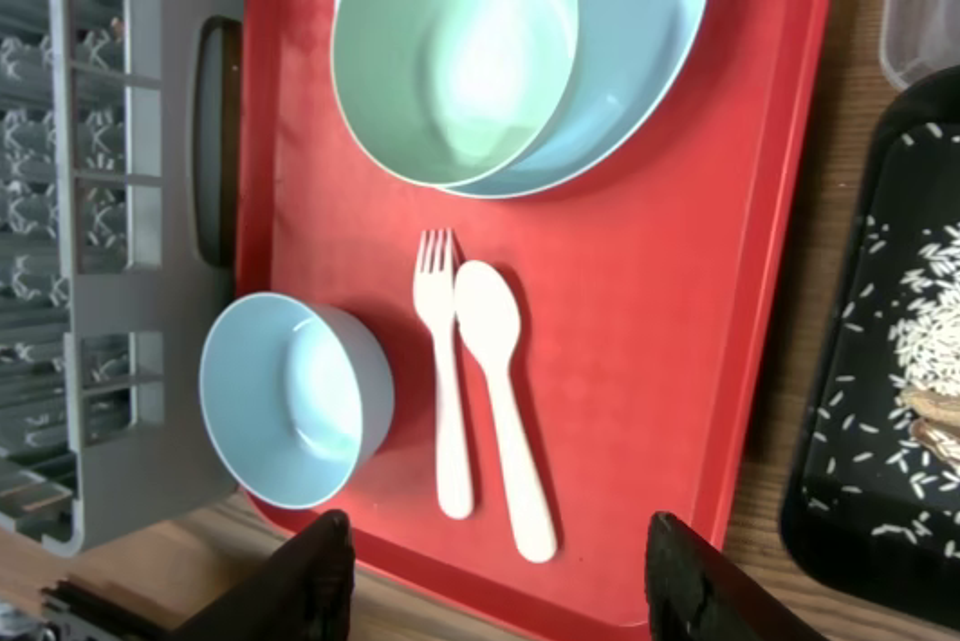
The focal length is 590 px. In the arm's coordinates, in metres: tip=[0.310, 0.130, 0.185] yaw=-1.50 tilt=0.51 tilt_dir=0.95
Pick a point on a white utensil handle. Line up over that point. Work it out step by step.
White utensil handle: at (533, 529)
Spot straight below the gripper: (665, 358)
Gap right in the image ≈ -0.062 m
Gap up in the image ≈ -0.094 m
Image right, in the arm's axes = (cos(yaw), sin(yaw)) = (cos(-1.50), sin(-1.50)) = (0.071, -0.997)
Image up, in the arm's axes = (-sin(yaw), cos(yaw)) = (0.997, 0.071)
Move = gap right × image right + gap up × image up = -0.062 × (0.071, -0.997) + (-0.094) × (0.997, 0.071) = (-0.098, 0.055) m
New position = tip + move = (0.310, 0.130) + (-0.098, 0.055) = (0.212, 0.185) m
Distance to move = √((-0.098)² + 0.055²) = 0.112 m
Lined up to begin with (within 0.02 m)? 0.112 ≥ 0.02, so no
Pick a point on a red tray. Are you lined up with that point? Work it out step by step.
Red tray: at (634, 253)
Spot straight below the gripper: (665, 358)
Gap right in the image ≈ -0.016 m
Gap up in the image ≈ 0.047 m
Image right, in the arm's axes = (cos(yaw), sin(yaw)) = (cos(-1.50), sin(-1.50)) = (0.071, -0.997)
Image up, in the arm's axes = (-sin(yaw), cos(yaw)) = (0.997, 0.071)
Move = gap right × image right + gap up × image up = -0.016 × (0.071, -0.997) + 0.047 × (0.997, 0.071) = (0.046, 0.019) m
New position = tip + move = (0.310, 0.130) + (0.046, 0.019) = (0.356, 0.149) m
Distance to move = √(0.046² + 0.019²) = 0.050 m
Lined up (within 0.02 m)? 0.050 ≥ 0.02, so no
